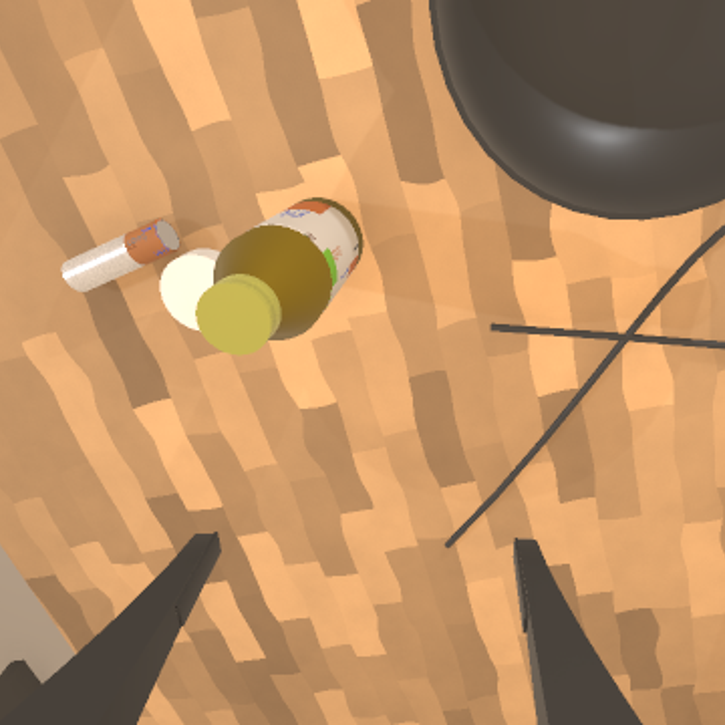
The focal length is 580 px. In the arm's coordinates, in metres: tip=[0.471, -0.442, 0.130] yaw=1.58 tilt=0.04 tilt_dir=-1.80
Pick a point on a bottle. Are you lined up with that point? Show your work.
Bottle: at (278, 276)
Spot straight below the gripper: (427, 294)
Error right in the picture ≈ -0.054 m
Error up in the picture ≈ 0.043 m
Picture right, in the arm's axes = (cos(yaw), sin(yaw)) = (cos(1.58), sin(1.58)) = (-0.009, 1.000)
Picture up, in the arm's axes = (-sin(yaw), cos(yaw)) = (-1.000, -0.009)
Move = error right · picture right + error up · picture up = -0.054 · (-0.009, 1.000) + 0.043 · (-1.000, -0.009) = (-0.043, -0.054) m
Target = tip + move = (0.471, -0.442) + (-0.043, -0.054) = (0.428, -0.496) m
Length of the move = √((-0.043)² + (-0.054)²) = 0.069 m
Lined up (within 0.02 m)? 0.069 ≥ 0.02, so no
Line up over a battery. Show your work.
Battery: at (121, 256)
Spot straight below the gripper: (427, 294)
Error right in the picture ≈ -0.182 m
Error up in the picture ≈ 0.026 m
Picture right, in the arm's axes = (cos(yaw), sin(yaw)) = (cos(1.58), sin(1.58)) = (-0.009, 1.000)
Picture up, in the arm's axes = (-sin(yaw), cos(yaw)) = (-1.000, -0.009)
Move = error right · picture right + error up · picture up = -0.182 · (-0.009, 1.000) + 0.026 · (-1.000, -0.009) = (-0.024, -0.182) m
Target = tip + move = (0.471, -0.442) + (-0.024, -0.182) = (0.447, -0.624) m
Length of the move = √((-0.024)² + (-0.182)²) = 0.184 m
Already lined up (within 0.02 m)? 0.184 ≥ 0.02, so no
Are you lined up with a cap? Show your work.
Cap: at (188, 284)
Spot straight below the gripper: (427, 294)
Error right in the picture ≈ -0.146 m
Error up in the picture ≈ 0.007 m
Picture right, in the arm's axes = (cos(yaw), sin(yaw)) = (cos(1.58), sin(1.58)) = (-0.009, 1.000)
Picture up, in the arm's axes = (-sin(yaw), cos(yaw)) = (-1.000, -0.009)
Move = error right · picture right + error up · picture up = -0.146 · (-0.009, 1.000) + 0.007 · (-1.000, -0.009) = (-0.006, -0.146) m
Target = tip + move = (0.471, -0.442) + (-0.006, -0.146) = (0.465, -0.588) m
Length of the move = √((-0.006)² + (-0.146)²) = 0.146 m
Lined up (within 0.02 m)? 0.146 ≥ 0.02, so no
